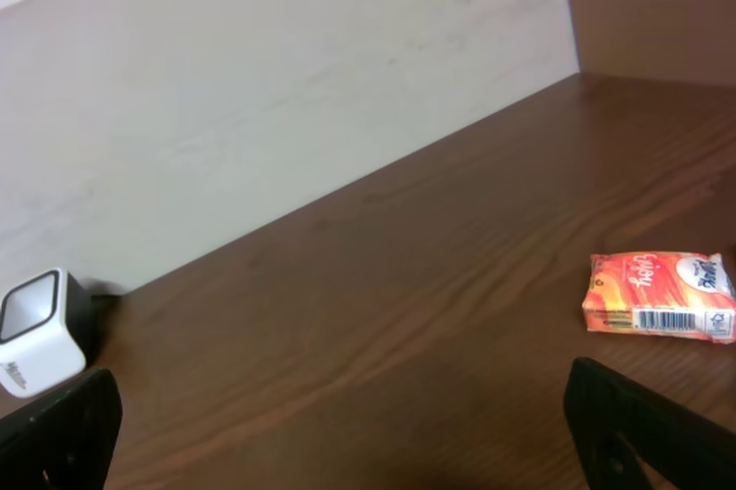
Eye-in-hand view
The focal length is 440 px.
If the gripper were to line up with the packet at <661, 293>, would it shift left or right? Right, as far as I can tell.
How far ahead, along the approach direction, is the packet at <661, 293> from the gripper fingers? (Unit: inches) About 5.9in, forward only.
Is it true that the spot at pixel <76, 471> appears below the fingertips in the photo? Yes.
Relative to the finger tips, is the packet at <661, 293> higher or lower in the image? The packet at <661, 293> is higher in the image.
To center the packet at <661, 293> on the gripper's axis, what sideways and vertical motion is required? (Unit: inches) It's 7.4in to the right and 2.4in down in the gripper's frame.
